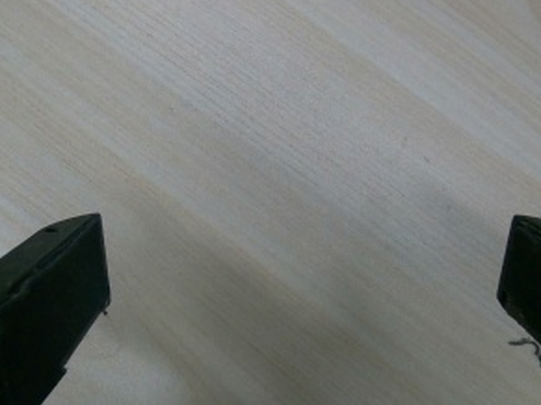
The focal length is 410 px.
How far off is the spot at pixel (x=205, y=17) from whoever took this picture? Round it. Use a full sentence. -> Seen from the camera, the spot at pixel (x=205, y=17) lies at a depth of 14 centimeters.
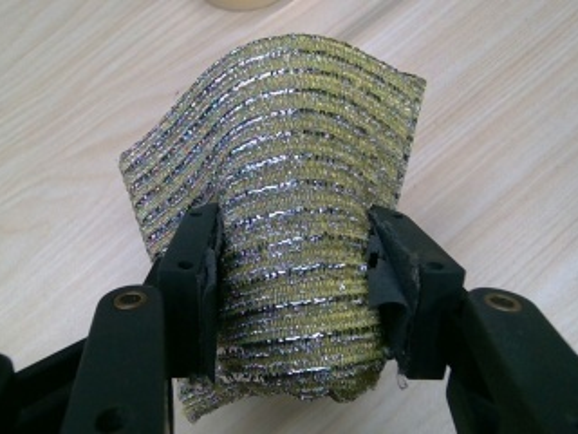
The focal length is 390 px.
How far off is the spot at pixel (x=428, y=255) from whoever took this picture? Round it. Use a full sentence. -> Seen from the camera, the spot at pixel (x=428, y=255) lies at a depth of 8 centimeters.
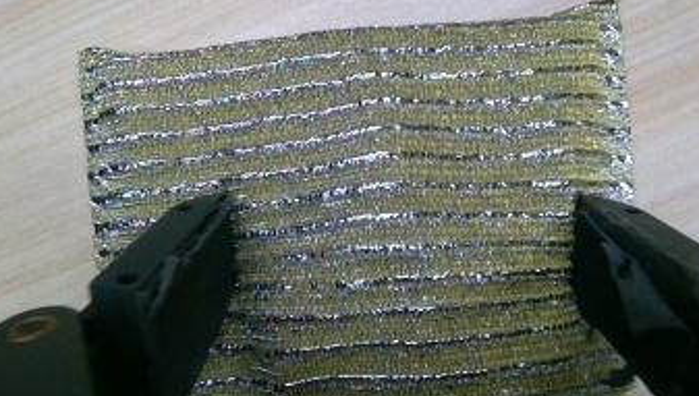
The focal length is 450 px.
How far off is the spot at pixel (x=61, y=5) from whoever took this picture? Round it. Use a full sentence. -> Seen from the camera, the spot at pixel (x=61, y=5) lies at a depth of 13 centimeters.
